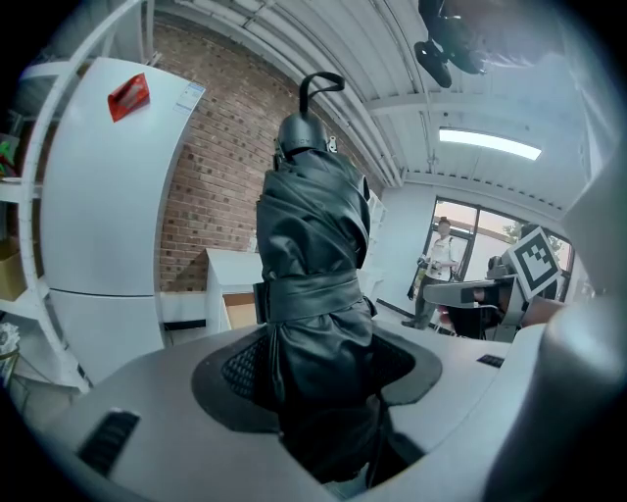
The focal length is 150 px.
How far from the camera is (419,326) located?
5.968ft

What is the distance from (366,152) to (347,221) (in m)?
2.538

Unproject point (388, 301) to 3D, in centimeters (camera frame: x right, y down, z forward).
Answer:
(148.5, 105.6, 275.7)

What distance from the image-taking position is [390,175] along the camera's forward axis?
2.462m

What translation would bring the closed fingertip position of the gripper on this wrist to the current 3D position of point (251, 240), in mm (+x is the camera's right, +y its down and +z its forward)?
(-525, -127, 1027)

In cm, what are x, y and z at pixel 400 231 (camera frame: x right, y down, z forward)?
(172.0, -36.5, 276.8)

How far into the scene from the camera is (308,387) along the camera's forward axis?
66 mm

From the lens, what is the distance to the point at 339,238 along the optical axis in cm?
8.1

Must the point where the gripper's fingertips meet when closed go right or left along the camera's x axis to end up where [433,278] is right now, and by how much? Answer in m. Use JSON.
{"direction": "right", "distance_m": 1.689}

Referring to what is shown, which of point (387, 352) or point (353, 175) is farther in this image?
point (353, 175)

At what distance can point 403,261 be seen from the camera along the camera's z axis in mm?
2700

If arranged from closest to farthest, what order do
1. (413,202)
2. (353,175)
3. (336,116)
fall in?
(353,175)
(336,116)
(413,202)

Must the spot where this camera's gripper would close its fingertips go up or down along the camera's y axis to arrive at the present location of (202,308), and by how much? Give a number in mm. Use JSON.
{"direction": "down", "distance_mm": 446}

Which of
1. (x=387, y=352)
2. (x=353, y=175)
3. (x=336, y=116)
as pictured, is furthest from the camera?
(x=336, y=116)

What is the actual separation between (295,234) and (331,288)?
0.113 feet

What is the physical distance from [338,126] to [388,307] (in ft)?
10.578

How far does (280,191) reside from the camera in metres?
0.083

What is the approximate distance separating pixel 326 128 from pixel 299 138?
1950mm

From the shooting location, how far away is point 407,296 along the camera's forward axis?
8.513 ft

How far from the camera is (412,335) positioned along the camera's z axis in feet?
0.226

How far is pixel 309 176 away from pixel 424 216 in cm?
337.7

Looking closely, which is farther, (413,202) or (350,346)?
(413,202)

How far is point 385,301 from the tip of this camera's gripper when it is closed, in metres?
3.193

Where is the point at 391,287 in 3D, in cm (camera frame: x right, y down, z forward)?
(152.9, 76.8, 275.6)

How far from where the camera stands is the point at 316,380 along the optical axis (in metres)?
0.066

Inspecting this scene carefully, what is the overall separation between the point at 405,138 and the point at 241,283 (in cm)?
286.3
